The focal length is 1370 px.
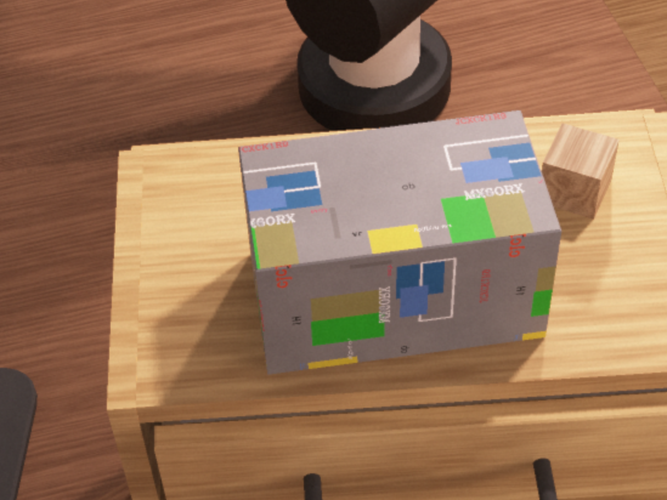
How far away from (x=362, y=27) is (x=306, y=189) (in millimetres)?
430

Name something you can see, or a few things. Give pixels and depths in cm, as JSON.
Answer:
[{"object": "block", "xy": [578, 169], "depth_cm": 64.2}, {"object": "box", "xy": [399, 240], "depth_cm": 55.7}]

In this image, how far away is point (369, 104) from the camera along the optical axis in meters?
1.049

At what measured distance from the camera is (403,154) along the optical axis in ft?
1.928

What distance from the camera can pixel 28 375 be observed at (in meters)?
0.940

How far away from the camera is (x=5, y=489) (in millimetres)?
872

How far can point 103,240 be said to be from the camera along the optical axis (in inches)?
39.99

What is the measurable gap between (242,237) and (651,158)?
20.6 centimetres

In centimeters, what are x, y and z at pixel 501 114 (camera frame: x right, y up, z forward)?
(7.3, 5.9, 60.1)

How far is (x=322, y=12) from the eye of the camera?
1.004 metres

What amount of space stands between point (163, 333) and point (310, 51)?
0.509m

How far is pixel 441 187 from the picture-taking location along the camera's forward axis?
57.5cm

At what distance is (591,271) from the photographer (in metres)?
0.639

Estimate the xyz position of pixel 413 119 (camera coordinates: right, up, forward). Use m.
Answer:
(0.062, 0.101, 1.062)
